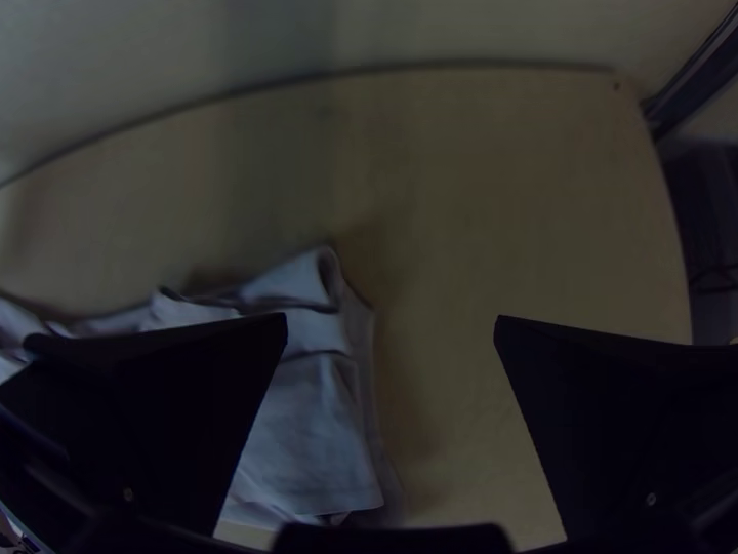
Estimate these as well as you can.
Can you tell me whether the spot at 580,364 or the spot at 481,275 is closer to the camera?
spot at 580,364
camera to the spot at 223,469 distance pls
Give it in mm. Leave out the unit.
76
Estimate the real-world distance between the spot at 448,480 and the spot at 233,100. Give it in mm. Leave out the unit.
385
